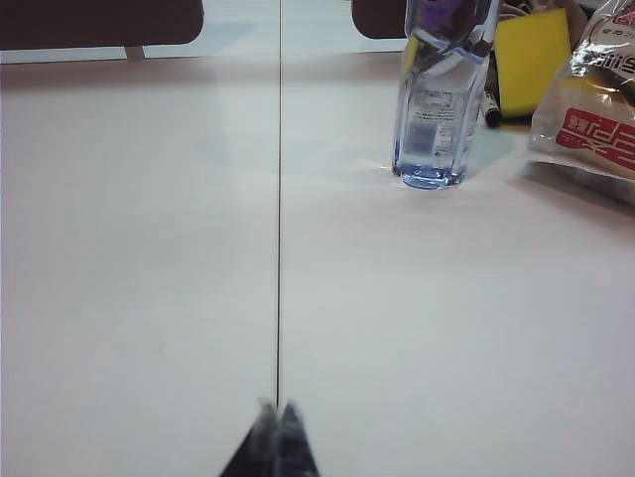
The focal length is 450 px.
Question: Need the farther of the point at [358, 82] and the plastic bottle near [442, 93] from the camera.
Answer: the point at [358, 82]

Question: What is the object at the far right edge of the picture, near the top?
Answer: A packaged food bag

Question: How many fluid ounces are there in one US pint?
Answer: There are 16 US fluid ounces in one US pint.

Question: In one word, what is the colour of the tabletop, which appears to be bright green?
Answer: White

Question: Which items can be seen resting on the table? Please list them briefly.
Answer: Clear bottle, yellow object, dark-tipped marker, printed bag

